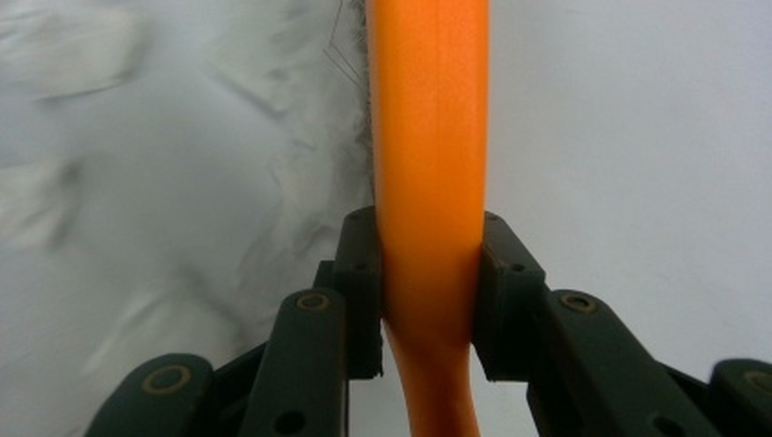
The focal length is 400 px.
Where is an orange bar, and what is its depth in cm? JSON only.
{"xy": [426, 33], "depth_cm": 7.2}
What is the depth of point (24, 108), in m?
0.129
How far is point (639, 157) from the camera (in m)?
0.164
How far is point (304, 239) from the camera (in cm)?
14.4
